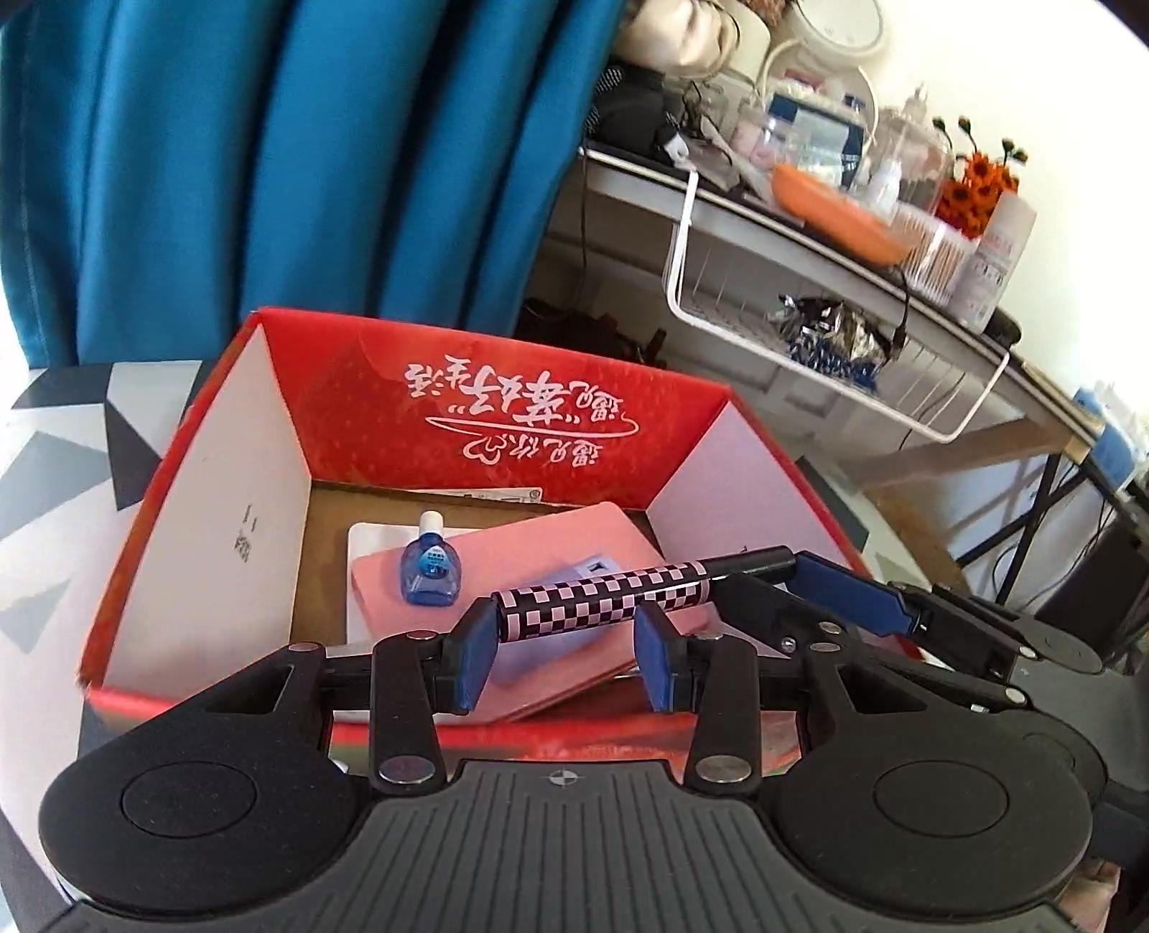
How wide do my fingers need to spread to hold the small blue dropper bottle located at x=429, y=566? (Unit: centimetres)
2.8 cm

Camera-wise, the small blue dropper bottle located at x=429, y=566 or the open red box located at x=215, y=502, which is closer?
the open red box

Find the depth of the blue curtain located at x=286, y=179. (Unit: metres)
0.286 m

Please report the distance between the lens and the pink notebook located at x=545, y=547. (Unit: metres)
0.307 m

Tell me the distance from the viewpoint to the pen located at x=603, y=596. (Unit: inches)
6.3 in

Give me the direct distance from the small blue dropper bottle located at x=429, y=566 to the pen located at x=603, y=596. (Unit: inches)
4.7 in

